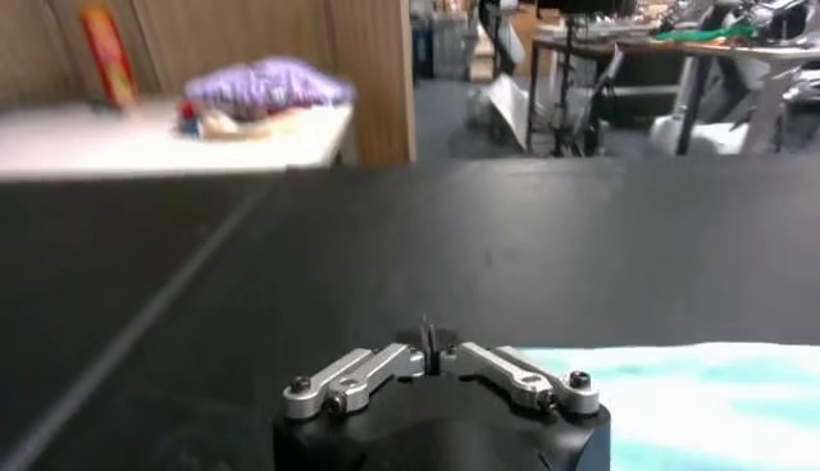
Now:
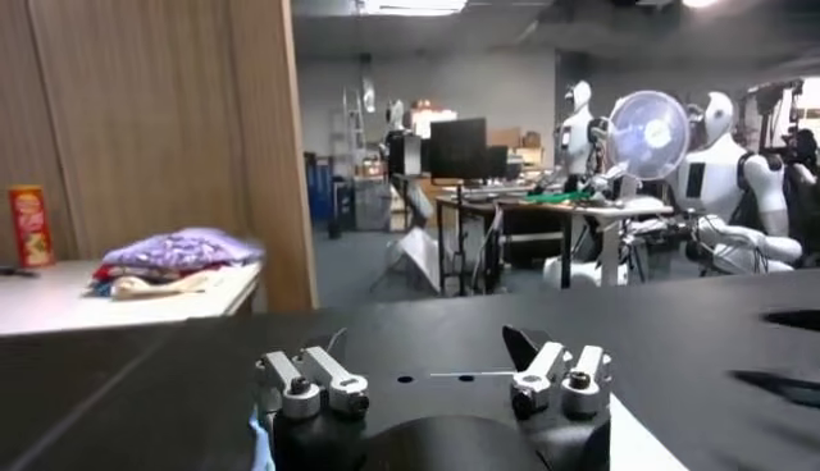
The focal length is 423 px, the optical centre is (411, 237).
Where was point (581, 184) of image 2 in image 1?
[731, 19]
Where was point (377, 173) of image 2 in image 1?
[459, 9]
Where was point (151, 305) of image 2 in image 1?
[245, 147]
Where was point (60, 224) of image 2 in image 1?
[138, 53]
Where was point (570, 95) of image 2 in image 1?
out of view
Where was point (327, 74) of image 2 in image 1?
out of view
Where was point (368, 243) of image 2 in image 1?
[446, 93]
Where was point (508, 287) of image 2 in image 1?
[606, 149]
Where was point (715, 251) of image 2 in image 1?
out of view
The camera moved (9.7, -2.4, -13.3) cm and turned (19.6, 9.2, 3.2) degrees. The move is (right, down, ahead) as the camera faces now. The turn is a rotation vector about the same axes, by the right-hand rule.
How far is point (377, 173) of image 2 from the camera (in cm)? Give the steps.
Match in image 1: (459, 9)
Lens distortion: small
With the camera's turn undone = (459, 9) rotated by (-19.6, -9.2, -3.2) degrees = (381, 172)
Shift in x = 381 - 377 = 4 px, too small to triangulate
Estimated depth ≈ 663.8 cm
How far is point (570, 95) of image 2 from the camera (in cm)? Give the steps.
Match in image 1: out of view, so can't triangulate
Estimated depth ≈ 288.4 cm
